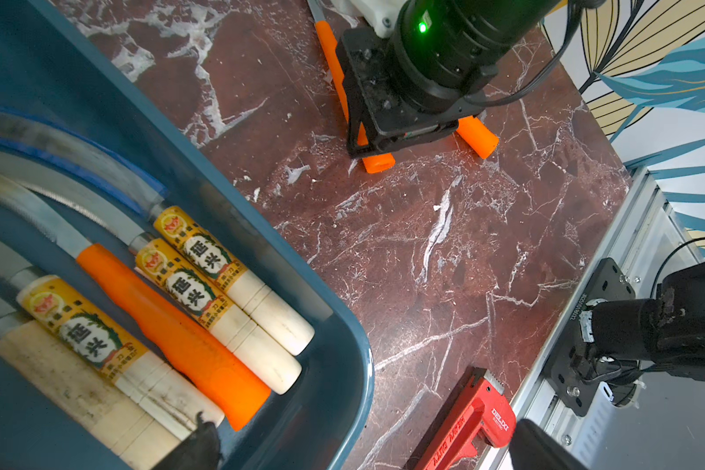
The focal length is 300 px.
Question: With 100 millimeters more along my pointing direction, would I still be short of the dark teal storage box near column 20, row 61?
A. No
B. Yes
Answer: B

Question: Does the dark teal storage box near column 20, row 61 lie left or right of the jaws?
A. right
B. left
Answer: B

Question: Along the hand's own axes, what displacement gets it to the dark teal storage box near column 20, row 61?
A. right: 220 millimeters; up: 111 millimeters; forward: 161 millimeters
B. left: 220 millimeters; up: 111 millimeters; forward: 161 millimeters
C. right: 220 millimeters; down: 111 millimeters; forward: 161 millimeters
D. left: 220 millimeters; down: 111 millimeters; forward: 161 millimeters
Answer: B

